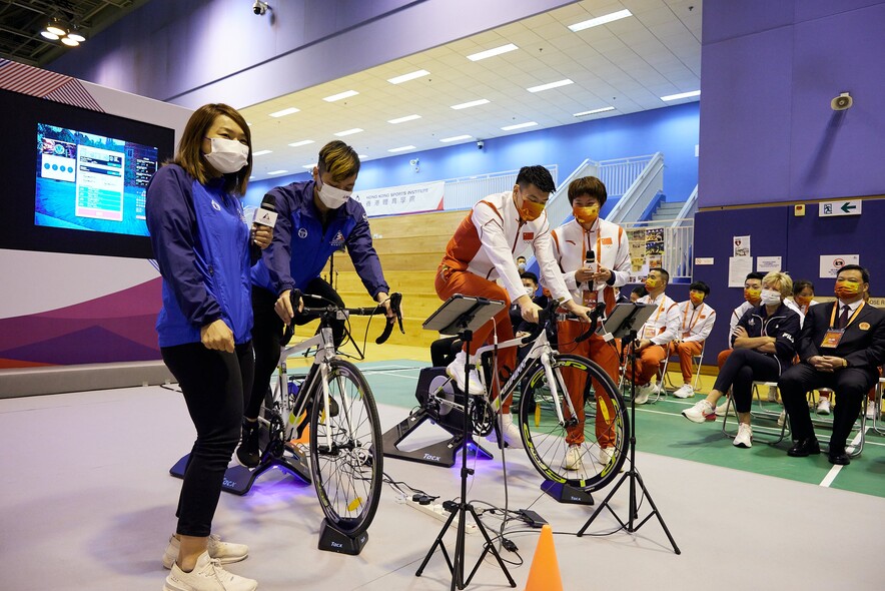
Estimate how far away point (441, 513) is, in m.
2.57
